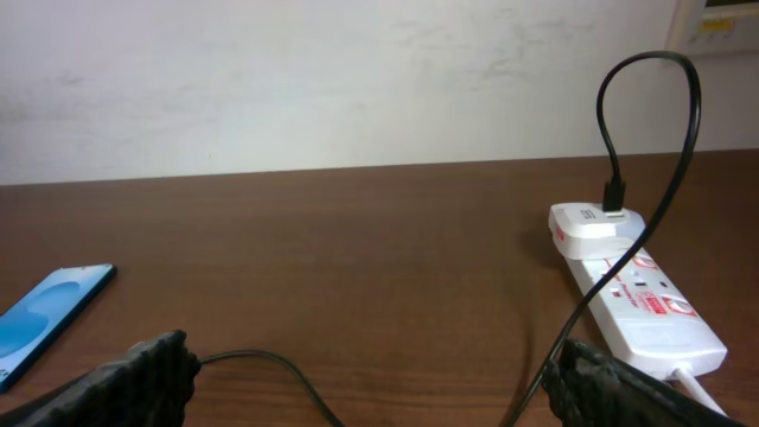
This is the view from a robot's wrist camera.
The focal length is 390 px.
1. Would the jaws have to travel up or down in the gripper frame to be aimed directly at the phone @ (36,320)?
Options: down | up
down
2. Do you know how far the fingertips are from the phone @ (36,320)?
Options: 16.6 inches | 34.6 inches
16.6 inches
